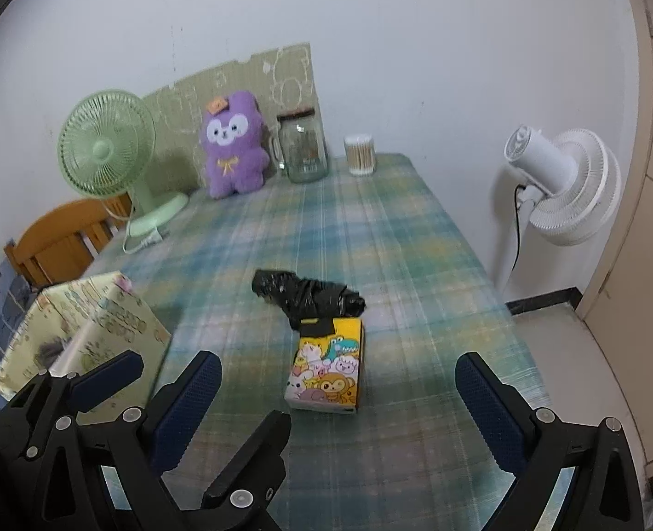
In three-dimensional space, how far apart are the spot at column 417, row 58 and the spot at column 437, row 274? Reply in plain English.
Approximately 49.5 centimeters.
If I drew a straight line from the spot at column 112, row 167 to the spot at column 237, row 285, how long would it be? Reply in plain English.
My estimate is 36.6 centimeters.
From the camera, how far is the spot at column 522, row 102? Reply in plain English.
Somewhere near 49.2 centimeters.
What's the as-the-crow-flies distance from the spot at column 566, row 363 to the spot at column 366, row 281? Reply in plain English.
I get 109.7 centimeters.
